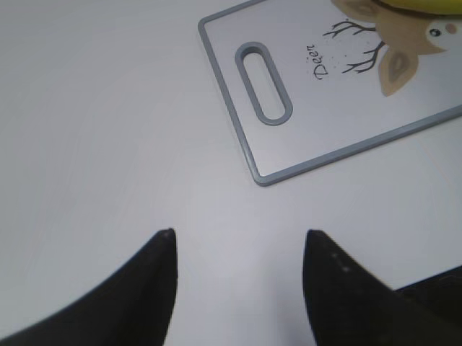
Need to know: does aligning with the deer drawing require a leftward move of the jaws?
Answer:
no
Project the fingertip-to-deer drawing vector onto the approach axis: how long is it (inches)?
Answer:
approximately 12.4 inches
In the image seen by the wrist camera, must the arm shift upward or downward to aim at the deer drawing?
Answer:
up
